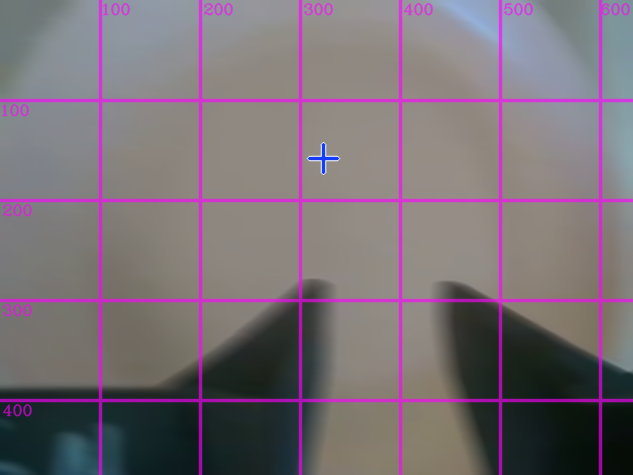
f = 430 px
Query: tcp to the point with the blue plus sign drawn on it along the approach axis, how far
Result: The axial distance from the jaws to the point with the blue plus sign drawn on it is 9.5 centimetres.
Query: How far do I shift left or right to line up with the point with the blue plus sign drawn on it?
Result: For the fingers to line up with the point with the blue plus sign drawn on it, the hand should shift 2.2 centimetres to the left.
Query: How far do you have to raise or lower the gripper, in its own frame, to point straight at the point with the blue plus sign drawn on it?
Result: The gripper's vertical error to the point with the blue plus sign drawn on it, expressed in its own frame, is 2.1 centimetres up.
